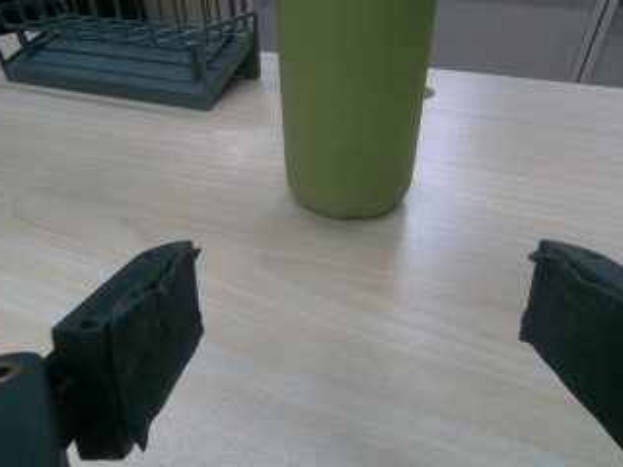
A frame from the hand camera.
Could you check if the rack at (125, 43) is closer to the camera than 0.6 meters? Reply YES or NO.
YES
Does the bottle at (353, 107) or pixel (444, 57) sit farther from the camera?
pixel (444, 57)
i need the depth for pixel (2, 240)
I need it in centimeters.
21.3 centimeters
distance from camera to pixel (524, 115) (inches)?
13.6 inches
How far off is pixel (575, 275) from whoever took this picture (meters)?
0.079 meters
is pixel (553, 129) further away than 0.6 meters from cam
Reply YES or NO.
NO
